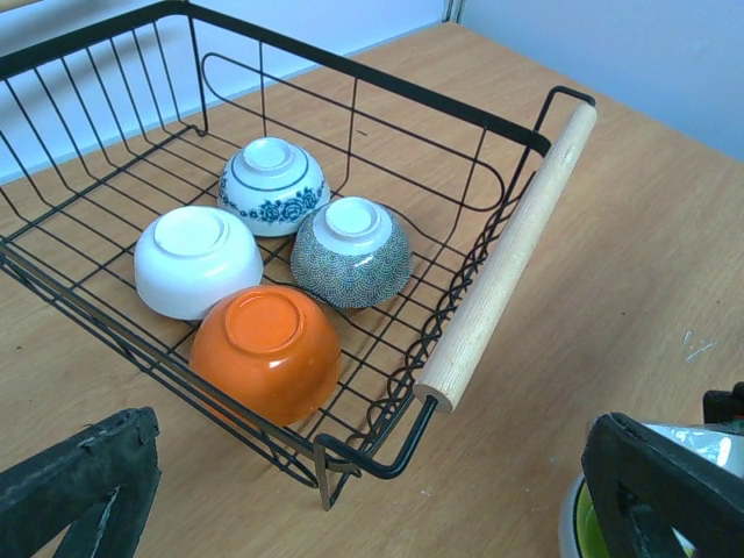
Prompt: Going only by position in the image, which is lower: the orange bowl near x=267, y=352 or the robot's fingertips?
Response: the robot's fingertips

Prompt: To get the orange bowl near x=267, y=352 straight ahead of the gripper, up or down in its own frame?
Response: down

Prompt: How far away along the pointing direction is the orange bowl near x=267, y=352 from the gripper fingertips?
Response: 18.6 centimetres

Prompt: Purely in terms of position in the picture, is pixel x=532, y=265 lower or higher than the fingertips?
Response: higher

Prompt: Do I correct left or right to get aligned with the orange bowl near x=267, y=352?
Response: left

